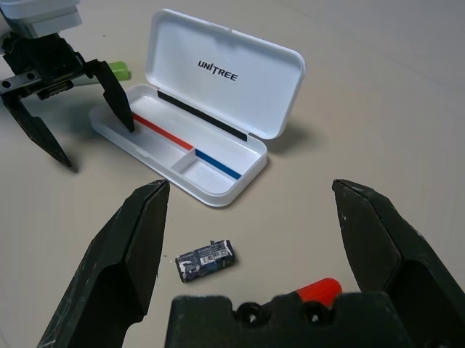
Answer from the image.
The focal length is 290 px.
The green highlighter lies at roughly 39.7 cm from the camera.
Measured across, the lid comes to 9.1 cm.
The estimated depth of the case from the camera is 31.2 cm.
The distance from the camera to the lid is 29.9 cm.
